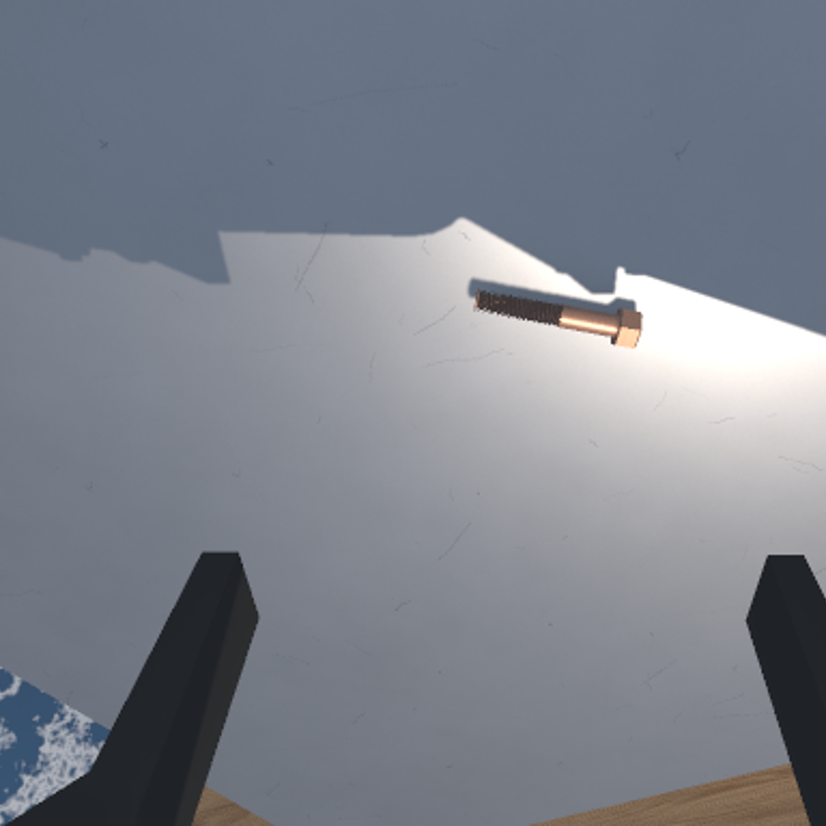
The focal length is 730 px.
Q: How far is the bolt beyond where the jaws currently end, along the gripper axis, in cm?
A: 8.1
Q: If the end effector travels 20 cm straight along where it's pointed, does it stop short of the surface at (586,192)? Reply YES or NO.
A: NO
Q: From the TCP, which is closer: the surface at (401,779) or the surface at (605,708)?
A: surface at (605,708)
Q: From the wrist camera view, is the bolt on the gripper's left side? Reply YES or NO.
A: NO
